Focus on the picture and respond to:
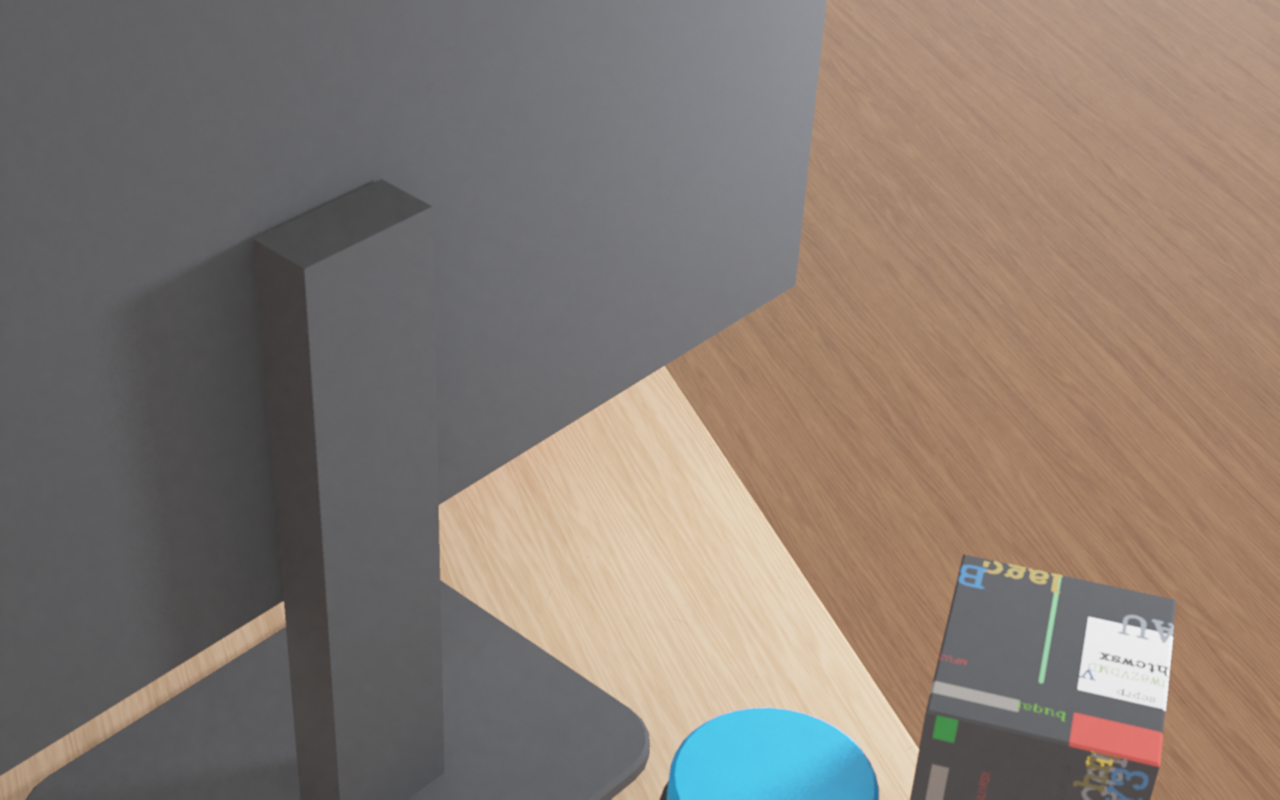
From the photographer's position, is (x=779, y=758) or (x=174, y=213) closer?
(x=174, y=213)

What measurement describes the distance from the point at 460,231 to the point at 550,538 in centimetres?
27.1

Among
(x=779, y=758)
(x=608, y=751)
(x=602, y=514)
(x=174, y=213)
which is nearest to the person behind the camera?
(x=174, y=213)

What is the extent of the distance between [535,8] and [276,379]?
0.158 metres

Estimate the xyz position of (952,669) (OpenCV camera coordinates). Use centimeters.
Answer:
(9.5, 8.2, 59.8)

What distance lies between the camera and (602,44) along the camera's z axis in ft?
2.384

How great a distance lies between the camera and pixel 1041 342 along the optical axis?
2.653m

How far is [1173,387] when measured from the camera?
2.581m

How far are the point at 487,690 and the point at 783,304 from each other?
6.185 feet

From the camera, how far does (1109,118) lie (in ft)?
10.442

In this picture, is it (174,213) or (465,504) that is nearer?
(174,213)

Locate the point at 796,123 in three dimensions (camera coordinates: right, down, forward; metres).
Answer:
(0.068, -0.120, 0.853)

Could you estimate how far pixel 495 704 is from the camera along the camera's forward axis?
0.844 metres

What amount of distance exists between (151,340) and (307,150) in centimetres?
7.9

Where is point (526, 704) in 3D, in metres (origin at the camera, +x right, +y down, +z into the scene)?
(-0.049, 0.131, 0.845)

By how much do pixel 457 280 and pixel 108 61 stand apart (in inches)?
7.50

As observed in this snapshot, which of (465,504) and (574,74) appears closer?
(574,74)

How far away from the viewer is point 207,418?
0.652 meters

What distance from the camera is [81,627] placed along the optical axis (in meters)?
0.650

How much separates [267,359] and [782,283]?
314 mm

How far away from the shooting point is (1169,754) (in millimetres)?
2047

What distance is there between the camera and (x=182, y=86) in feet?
1.913

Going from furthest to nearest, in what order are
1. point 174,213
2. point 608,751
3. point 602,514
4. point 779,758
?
1. point 602,514
2. point 608,751
3. point 779,758
4. point 174,213
